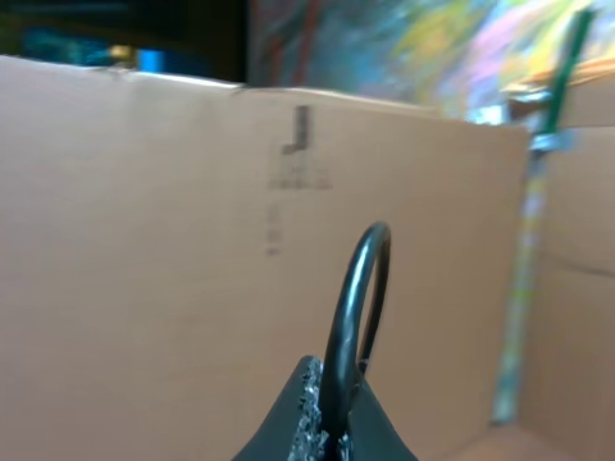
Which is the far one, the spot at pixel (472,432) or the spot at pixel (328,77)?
the spot at pixel (328,77)
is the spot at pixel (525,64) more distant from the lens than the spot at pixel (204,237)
yes
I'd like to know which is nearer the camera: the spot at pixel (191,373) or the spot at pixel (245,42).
the spot at pixel (191,373)
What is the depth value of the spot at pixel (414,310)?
about 808mm
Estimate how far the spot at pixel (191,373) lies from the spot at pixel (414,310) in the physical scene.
about 433mm
